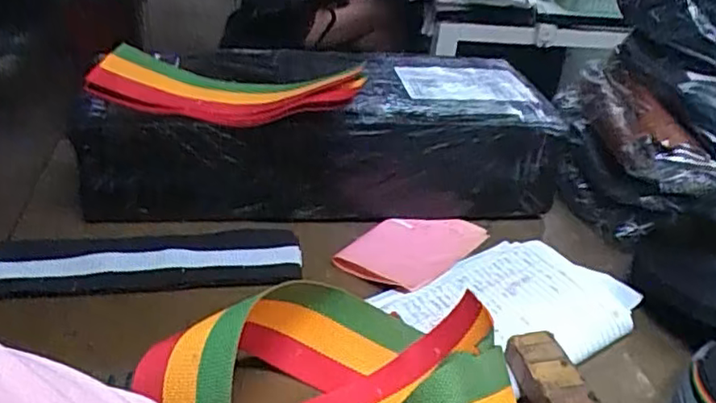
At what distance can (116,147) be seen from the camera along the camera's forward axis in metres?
0.651

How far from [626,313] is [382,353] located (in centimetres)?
23.5

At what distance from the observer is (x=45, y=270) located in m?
0.572

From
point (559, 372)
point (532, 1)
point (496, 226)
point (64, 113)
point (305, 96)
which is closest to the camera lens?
point (559, 372)

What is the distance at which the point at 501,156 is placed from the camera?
66.5 centimetres

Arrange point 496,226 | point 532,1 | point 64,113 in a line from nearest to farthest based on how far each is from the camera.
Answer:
point 64,113
point 496,226
point 532,1

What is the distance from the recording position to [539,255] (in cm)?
60.9

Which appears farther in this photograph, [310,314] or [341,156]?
[341,156]

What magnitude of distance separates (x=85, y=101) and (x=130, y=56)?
2.98 inches

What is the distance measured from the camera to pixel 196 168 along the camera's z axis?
65.1cm

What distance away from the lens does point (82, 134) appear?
64.9 cm

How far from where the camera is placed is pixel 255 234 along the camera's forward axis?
623 millimetres

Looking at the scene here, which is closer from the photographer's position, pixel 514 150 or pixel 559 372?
pixel 559 372

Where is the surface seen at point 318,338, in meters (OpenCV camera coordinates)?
(-0.032, 0.111, 0.501)

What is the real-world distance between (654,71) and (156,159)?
55.6 cm

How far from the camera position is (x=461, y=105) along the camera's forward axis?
2.225ft

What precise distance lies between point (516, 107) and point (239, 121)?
310 mm

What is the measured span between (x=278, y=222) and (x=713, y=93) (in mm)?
469

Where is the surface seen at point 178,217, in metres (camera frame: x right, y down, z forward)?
(-0.195, 0.017, 0.672)

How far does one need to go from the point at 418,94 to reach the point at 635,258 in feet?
0.967

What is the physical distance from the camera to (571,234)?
2.312 feet

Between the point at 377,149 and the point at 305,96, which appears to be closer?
the point at 305,96

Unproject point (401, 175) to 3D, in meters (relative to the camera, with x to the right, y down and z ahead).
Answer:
(0.046, -0.028, 0.664)
